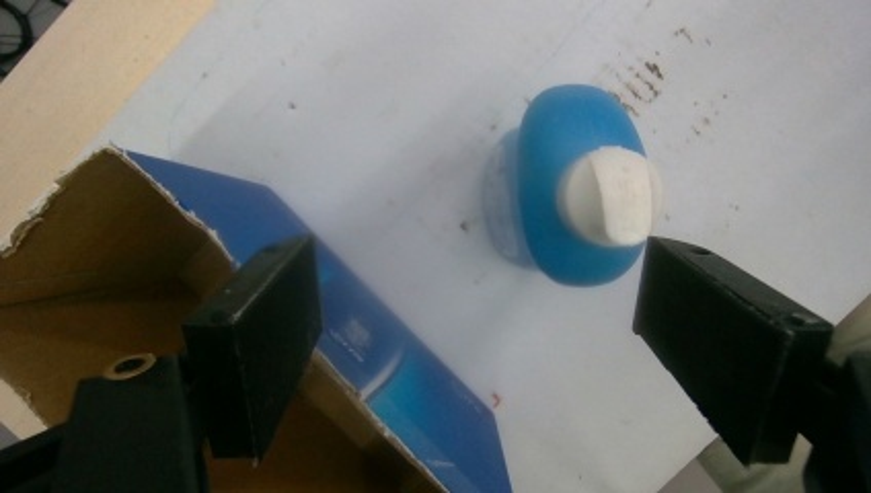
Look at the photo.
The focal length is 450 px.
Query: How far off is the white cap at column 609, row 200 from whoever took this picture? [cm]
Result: 13.8
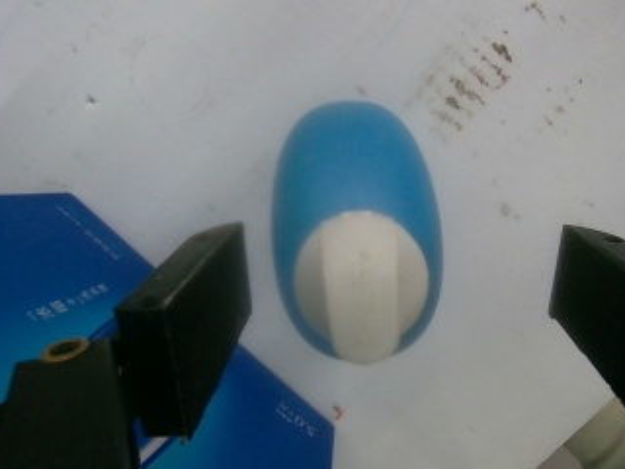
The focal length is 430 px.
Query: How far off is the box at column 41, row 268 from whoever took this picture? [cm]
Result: 20.3
